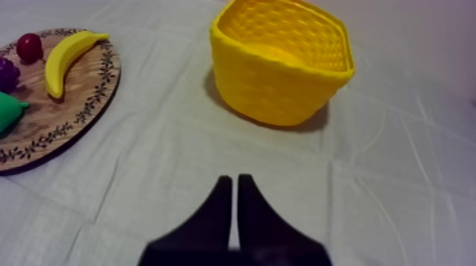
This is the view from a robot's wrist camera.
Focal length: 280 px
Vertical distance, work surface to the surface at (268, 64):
4.0 inches
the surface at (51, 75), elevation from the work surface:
1.1 inches
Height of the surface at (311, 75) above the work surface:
4.0 inches
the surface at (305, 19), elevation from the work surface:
3.0 inches
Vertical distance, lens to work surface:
10.2 inches
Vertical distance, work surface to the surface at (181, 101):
0.0 inches
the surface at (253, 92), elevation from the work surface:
2.1 inches
